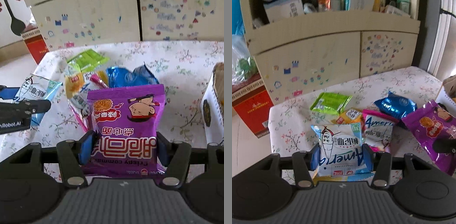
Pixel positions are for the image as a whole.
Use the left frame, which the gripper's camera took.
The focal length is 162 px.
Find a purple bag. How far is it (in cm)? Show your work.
Position in the image: (126, 128)
Endpoints: (91, 128), (156, 131)
Size in pixels = sqrt((156 - 91)^2 + (131 - 128)^2) = 65 px
Actual size: about 5.4 cm
Depth = focal length * actual size / size in pixels = 162 * 5.4 / 65 = 13.5 cm
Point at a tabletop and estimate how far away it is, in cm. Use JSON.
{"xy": [189, 61], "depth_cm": 31.7}
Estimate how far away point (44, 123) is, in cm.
26.2
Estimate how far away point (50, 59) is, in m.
0.393
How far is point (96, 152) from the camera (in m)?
0.113
